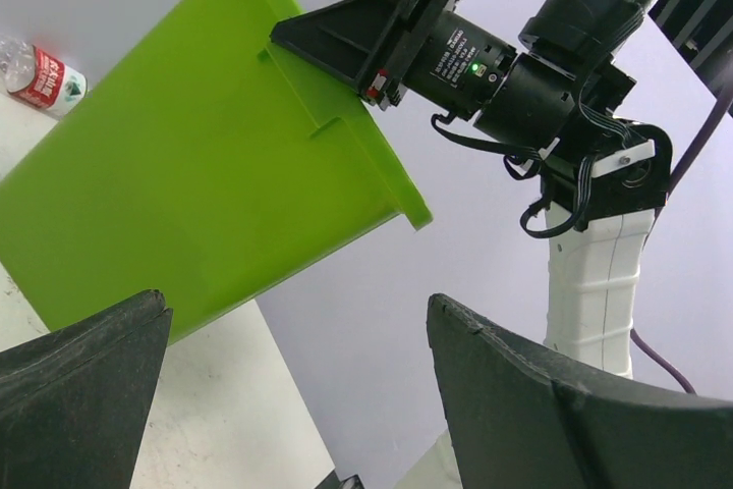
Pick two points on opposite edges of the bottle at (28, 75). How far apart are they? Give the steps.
Actual span ≈ 7.1 cm
Edge pixels: (18, 96), (41, 50)
Span in pixels = √((41 − 18)² + (96 − 50)²) = 51 px
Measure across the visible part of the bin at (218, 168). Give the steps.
Actual span ≈ 22.7 cm
Edge pixels: (109, 73), (256, 294)
Span in pixels = √((256 − 109)² + (294 − 73)²) = 265 px
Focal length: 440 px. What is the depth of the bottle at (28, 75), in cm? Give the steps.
Distance from the camera = focal length × actual span ÷ span in pixels = 440 × 7.1 ÷ 51 = 61.3 cm
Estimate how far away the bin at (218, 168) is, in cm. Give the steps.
Distance from the camera = focal length × actual span ÷ span in pixels = 440 × 22.7 ÷ 265 = 37.7 cm
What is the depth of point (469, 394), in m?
0.108
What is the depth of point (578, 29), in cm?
26.8
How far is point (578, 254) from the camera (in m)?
0.337
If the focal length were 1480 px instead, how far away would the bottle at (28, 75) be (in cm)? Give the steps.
Distance from the camera = focal length × actual span ÷ span in pixels = 1480 × 7.1 ÷ 51 = 206.0 cm
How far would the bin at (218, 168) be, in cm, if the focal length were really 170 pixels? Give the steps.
Distance from the camera = focal length × actual span ÷ span in pixels = 170 × 22.7 ÷ 265 = 14.6 cm
